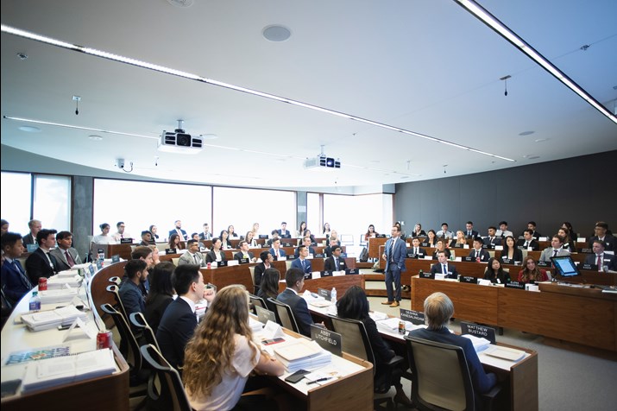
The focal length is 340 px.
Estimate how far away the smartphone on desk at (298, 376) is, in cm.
198.9
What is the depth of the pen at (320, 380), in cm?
194.6
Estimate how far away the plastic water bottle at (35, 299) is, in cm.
271.8
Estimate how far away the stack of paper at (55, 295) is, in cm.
307.6
